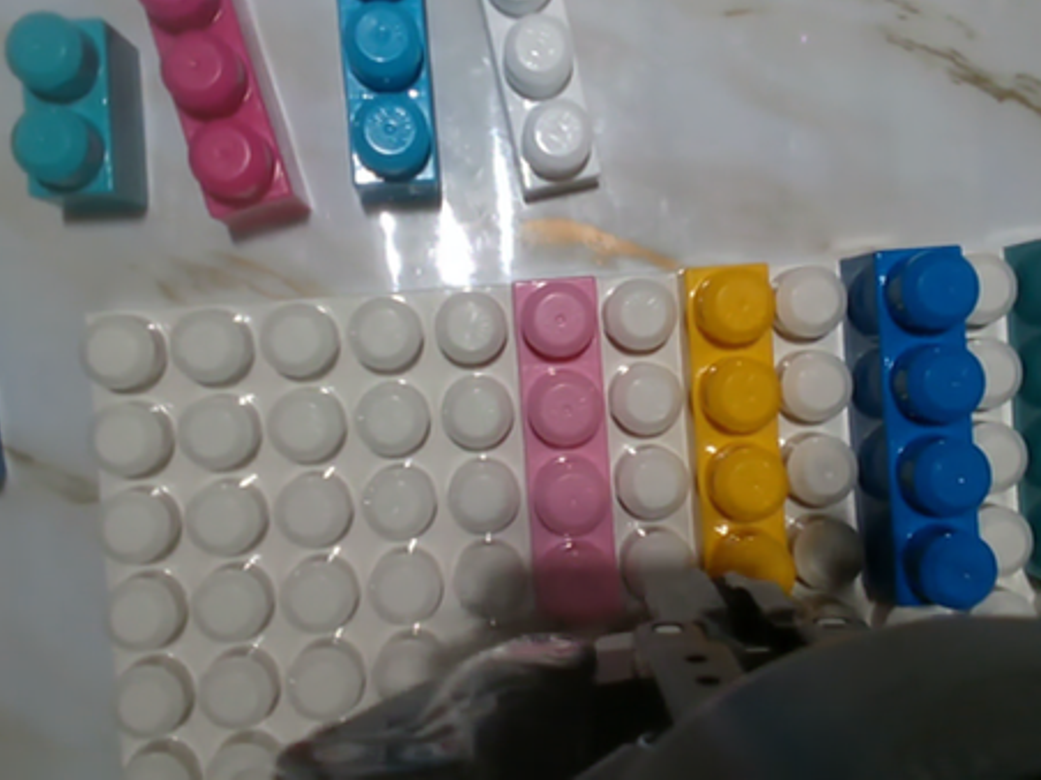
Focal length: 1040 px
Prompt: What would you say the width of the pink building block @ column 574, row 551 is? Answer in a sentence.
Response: My estimate is 3.1 centimeters.

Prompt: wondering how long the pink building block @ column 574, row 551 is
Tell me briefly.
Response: Somewhere around 12.8 centimeters.

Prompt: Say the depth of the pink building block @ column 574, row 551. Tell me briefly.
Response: Somewhere near 39.1 centimeters.

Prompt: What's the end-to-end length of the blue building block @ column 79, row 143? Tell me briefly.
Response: Somewhere around 7.2 centimeters.

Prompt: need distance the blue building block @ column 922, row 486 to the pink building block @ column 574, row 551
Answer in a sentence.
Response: My estimate is 12.5 centimeters.

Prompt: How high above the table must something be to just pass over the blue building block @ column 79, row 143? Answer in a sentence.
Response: Its top is 5.7 centimeters up.

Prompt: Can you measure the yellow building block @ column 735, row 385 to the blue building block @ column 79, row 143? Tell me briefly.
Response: Just about 24.4 centimeters.

